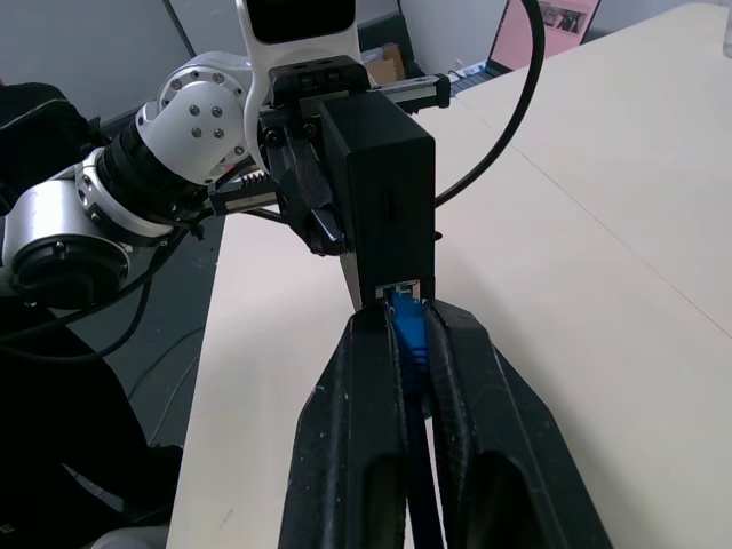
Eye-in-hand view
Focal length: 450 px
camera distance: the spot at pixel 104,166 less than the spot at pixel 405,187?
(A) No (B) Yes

A

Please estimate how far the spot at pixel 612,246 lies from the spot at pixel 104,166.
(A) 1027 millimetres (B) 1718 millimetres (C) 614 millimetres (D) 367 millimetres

D

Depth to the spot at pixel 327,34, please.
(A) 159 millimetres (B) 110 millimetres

A

